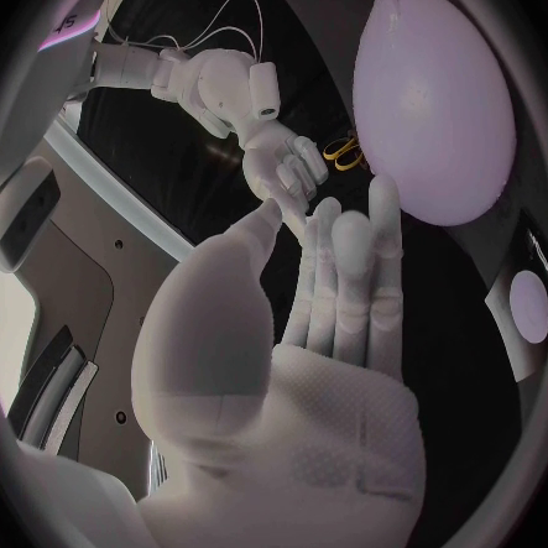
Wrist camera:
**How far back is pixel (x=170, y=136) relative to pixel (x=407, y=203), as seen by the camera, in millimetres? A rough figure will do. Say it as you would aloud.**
Six hundred seventy millimetres.

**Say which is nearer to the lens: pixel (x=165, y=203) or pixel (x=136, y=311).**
Pixel (x=136, y=311).

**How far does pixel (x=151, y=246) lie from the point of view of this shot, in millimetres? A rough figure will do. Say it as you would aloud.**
One thousand one hundred eighty-three millimetres.

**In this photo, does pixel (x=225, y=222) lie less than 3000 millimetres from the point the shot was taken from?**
Yep.

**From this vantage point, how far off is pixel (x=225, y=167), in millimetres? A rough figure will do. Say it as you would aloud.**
Nine hundred fifty-one millimetres.

